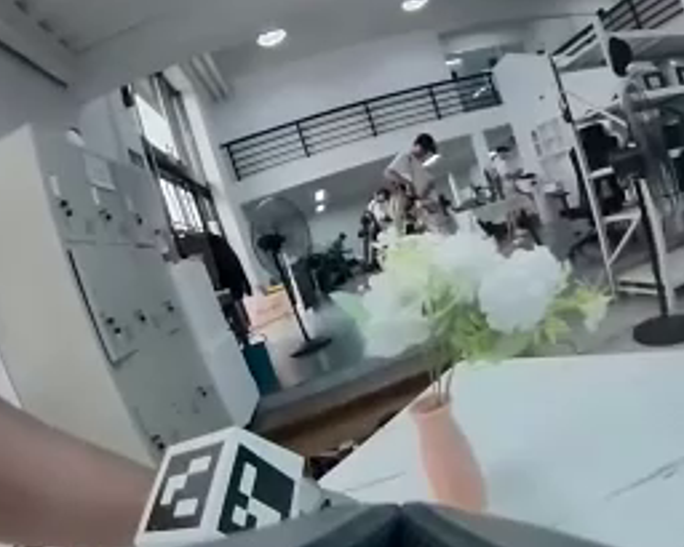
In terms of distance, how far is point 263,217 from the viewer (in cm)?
378.6

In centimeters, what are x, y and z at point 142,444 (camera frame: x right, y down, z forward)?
(-72.2, 59.2, 131.6)

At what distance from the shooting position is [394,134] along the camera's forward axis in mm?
4548

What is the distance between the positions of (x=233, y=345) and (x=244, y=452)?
100.93 inches

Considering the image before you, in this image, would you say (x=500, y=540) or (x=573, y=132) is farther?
(x=573, y=132)

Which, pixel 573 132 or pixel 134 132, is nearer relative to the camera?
pixel 573 132

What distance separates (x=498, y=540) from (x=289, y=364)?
11.436 ft

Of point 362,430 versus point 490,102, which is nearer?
point 362,430

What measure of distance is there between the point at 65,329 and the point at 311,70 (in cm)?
405.5

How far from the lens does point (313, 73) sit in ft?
14.565

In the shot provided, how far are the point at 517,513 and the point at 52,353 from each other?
60.66 inches

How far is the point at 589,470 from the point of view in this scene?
347 mm

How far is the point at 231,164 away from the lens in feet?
15.208

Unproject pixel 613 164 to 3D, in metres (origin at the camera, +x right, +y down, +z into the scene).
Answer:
(1.467, -0.634, 1.889)

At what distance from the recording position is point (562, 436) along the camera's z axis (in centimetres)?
42.6

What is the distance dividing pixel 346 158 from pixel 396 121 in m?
0.727

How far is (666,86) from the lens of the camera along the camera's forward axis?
2.237 meters

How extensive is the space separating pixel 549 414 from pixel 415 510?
0.486 m

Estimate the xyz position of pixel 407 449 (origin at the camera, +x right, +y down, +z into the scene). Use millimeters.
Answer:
(91, 258, 548)

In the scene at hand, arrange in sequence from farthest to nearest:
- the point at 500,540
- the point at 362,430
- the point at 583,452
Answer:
the point at 362,430 → the point at 583,452 → the point at 500,540

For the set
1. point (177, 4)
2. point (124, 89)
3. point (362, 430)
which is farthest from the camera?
point (124, 89)

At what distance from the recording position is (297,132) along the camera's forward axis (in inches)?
179.76

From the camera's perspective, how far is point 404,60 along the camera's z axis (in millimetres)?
4442
